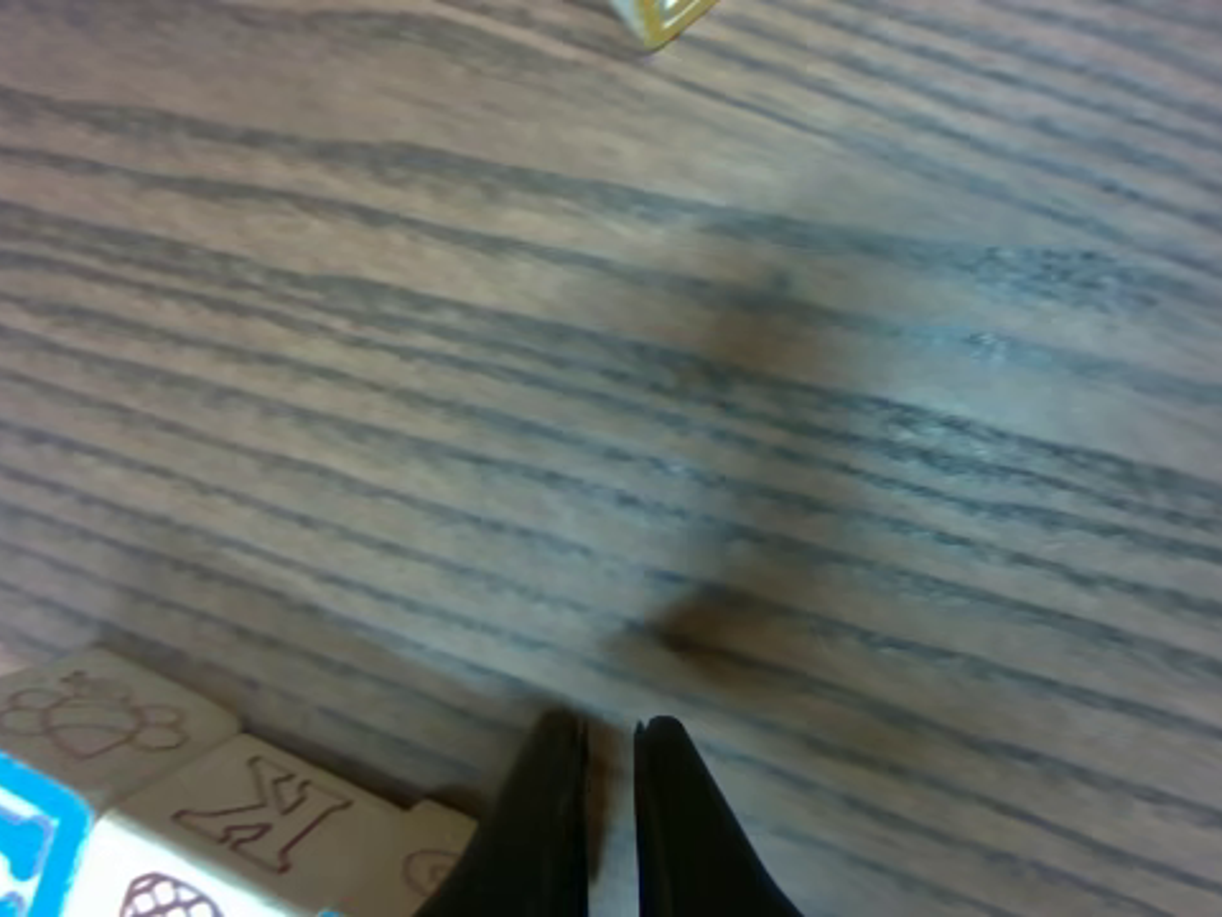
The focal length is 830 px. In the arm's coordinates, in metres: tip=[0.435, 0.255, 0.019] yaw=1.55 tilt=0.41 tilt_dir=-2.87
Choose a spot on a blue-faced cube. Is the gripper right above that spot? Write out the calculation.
Blue-faced cube: at (19, 755)
Spot straight below the gripper: (657, 689)
Gap right in the image: about -0.078 m
Gap up in the image: about -0.004 m
Image right, in the arm's axes = (cos(yaw), sin(yaw)) = (cos(1.55), sin(1.55)) = (0.021, 1.000)
Image up, in the arm's axes = (-sin(yaw), cos(yaw)) = (-1.000, 0.021)
Move = gap right * image right + gap up * image up = -0.078 * (0.021, 1.000) + (-0.004) * (-1.000, 0.021) = (0.002, -0.078) m
Goal = tip + move = (0.435, 0.255) + (0.002, -0.078) = (0.437, 0.177) m
Distance to move = sqrt(0.002^2 + (-0.078)^2) = 0.078 m
Lined up (within 0.02 m)? 0.078 >= 0.02, so no
